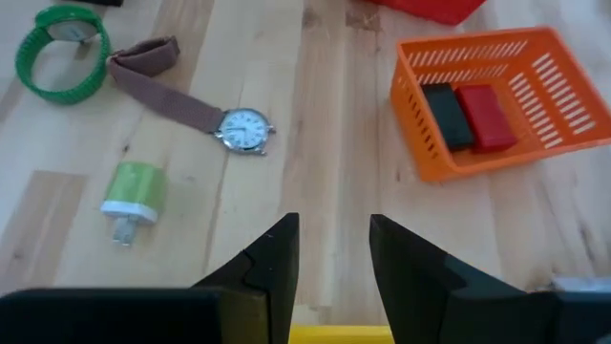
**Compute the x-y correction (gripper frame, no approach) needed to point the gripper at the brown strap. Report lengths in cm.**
left 14.3 centimeters, up 5.2 centimeters

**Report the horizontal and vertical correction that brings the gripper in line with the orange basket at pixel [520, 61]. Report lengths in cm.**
right 18.8 centimeters, up 5.3 centimeters

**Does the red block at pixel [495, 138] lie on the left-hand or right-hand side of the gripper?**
right

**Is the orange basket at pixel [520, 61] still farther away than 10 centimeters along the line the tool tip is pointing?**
yes

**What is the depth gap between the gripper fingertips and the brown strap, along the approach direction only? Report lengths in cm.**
about 16.2 centimeters

